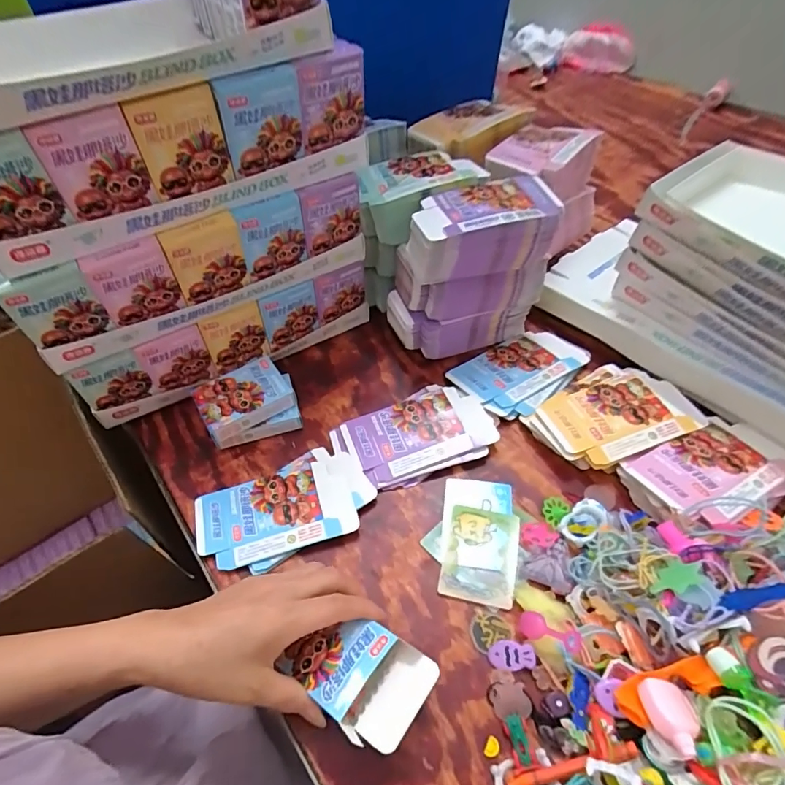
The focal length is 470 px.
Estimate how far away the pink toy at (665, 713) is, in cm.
30.7
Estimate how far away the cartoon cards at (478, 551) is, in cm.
42.3
